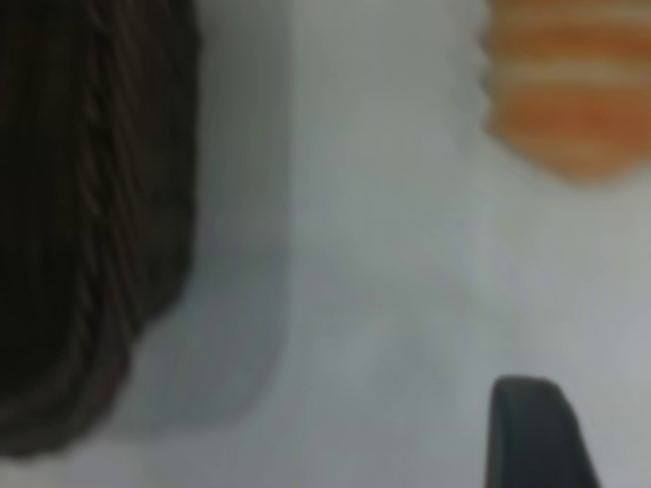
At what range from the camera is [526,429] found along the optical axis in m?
0.110

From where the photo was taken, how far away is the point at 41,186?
0.383 metres

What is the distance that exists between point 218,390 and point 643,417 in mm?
139

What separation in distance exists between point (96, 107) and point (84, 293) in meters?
0.048

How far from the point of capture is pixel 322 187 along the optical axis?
354mm

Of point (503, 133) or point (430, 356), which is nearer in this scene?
point (503, 133)

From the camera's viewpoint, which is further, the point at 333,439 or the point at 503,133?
the point at 333,439

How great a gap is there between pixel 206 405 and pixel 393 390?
2.67 inches

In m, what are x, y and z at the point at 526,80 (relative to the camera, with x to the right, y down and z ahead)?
(0.056, -0.046, 0.290)

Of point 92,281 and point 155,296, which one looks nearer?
point 92,281

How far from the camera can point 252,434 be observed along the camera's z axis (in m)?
0.354

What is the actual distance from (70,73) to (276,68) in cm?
8.0

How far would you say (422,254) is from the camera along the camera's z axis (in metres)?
0.339

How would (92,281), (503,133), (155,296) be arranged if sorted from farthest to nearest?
(155,296) > (503,133) > (92,281)

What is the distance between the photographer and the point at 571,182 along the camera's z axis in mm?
324

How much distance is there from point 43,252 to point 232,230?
7.2 cm

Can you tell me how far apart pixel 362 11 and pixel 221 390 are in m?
0.140

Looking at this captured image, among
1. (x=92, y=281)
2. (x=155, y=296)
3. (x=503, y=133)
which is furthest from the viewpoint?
(x=155, y=296)

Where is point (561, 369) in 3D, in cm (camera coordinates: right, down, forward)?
(7.2, 3.8, 31.9)

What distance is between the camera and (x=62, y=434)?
0.895ft

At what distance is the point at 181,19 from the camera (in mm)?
350

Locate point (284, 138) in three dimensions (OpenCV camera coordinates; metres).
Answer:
(-0.014, -0.037, 0.361)

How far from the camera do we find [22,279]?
1.249 feet
